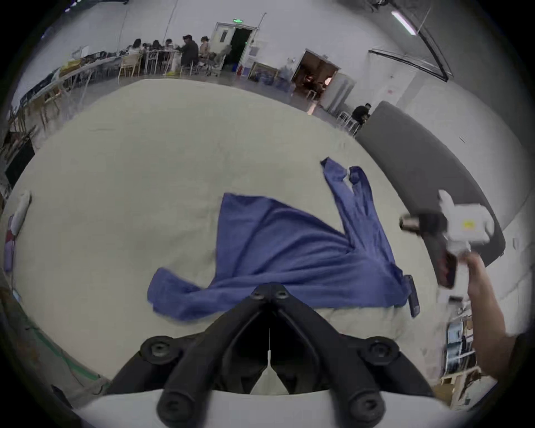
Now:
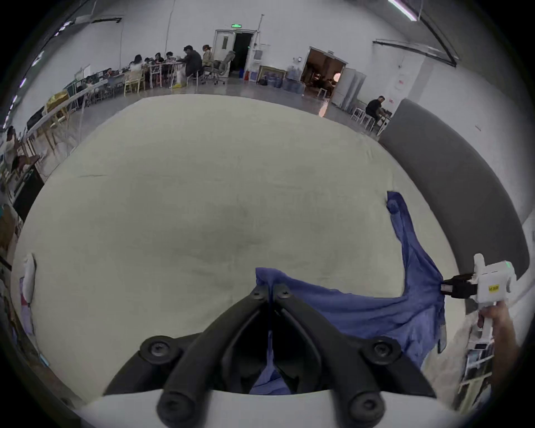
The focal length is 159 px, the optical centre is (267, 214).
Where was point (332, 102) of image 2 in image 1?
[319, 104]
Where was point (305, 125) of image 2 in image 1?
[285, 114]
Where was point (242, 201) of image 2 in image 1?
[225, 152]
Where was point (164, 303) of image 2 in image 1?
[151, 209]
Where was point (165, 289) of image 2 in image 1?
[154, 199]
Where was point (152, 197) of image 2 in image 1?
[153, 143]
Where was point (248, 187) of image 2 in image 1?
[230, 145]
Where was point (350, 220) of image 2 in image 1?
[313, 179]
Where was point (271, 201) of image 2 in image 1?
[247, 155]
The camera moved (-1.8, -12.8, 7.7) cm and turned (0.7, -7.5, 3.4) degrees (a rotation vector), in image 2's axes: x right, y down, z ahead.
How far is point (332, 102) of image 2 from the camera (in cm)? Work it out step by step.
In image 1: (319, 104)
Lens distortion: too large to triangulate
Depth ≈ 523.7 cm
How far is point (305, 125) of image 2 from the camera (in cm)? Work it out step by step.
In image 1: (285, 114)
Lens distortion: too large to triangulate
Depth ≈ 73.5 cm
